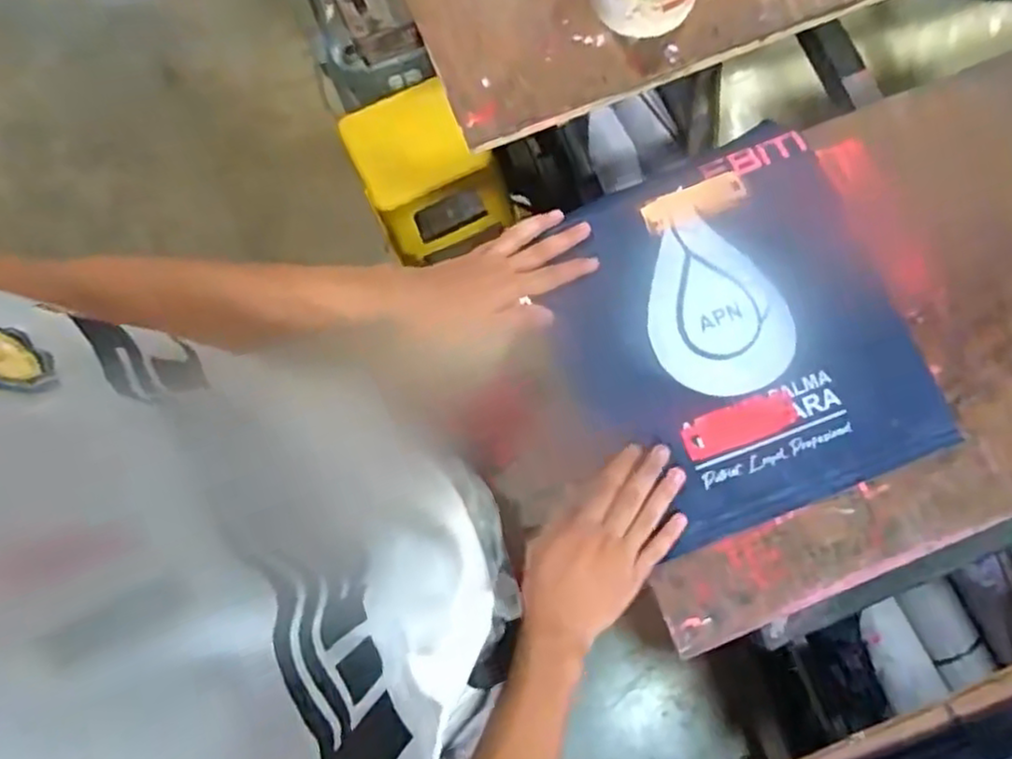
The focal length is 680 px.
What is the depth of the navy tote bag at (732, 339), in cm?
61.2
